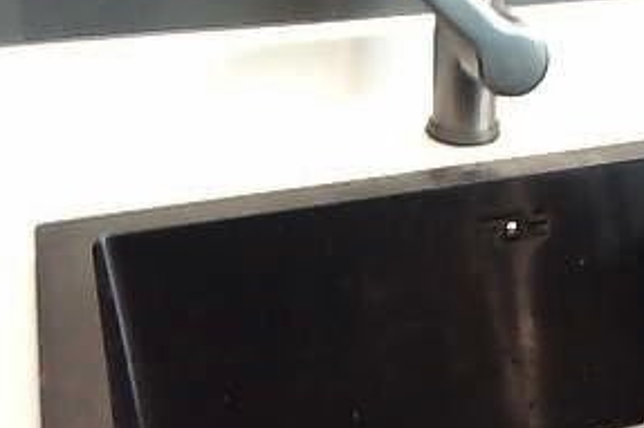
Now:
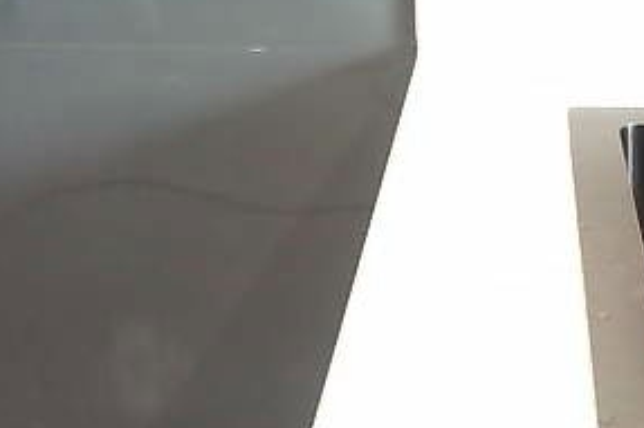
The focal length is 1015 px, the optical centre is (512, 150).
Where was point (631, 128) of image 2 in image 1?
[105, 240]
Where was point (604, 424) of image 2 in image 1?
out of view
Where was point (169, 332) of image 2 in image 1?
out of view
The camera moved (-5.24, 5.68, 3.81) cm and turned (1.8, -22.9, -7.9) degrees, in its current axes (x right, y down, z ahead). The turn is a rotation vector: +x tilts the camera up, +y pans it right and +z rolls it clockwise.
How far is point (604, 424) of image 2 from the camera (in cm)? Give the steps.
Match in image 1: out of view, so can't triangulate
Estimated depth ≈ 28.5 cm
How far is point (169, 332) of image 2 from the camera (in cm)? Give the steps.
Match in image 1: out of view, so can't triangulate
Estimated depth ≈ 70.9 cm
